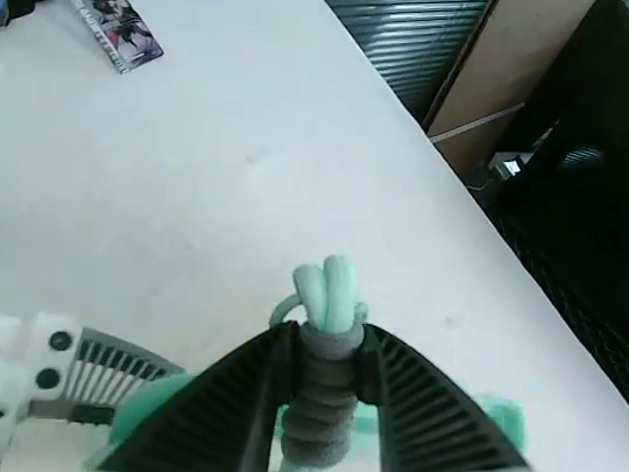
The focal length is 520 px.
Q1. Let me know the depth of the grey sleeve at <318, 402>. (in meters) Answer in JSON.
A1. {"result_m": 0.13}

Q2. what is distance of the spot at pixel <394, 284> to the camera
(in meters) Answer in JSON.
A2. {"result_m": 0.45}

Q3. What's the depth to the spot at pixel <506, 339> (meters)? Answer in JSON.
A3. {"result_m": 0.46}

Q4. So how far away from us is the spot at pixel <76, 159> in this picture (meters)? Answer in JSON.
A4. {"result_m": 0.42}

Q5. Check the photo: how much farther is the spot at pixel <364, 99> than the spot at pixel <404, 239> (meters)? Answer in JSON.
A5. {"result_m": 0.09}

